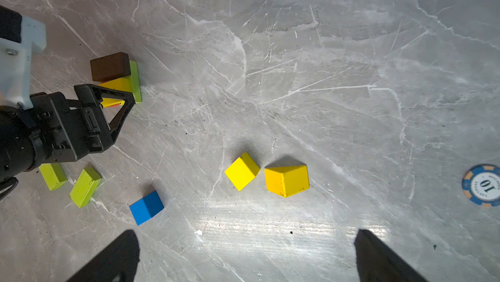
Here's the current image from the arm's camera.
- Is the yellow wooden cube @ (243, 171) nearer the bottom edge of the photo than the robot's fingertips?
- No.
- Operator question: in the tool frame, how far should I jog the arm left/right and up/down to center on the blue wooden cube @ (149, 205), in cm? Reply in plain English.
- You'd move 13.8 cm left and 16.7 cm down.
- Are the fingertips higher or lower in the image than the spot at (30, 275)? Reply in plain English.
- The fingertips are higher in the image.
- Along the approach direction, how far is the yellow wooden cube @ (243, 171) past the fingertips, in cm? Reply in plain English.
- About 15.2 cm.
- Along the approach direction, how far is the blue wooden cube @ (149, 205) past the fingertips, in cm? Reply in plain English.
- About 17.2 cm.
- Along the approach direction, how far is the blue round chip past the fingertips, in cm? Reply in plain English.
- About 10.9 cm.
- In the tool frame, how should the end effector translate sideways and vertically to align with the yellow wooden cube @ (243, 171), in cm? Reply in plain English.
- Go 0.1 cm left and 9.2 cm down.
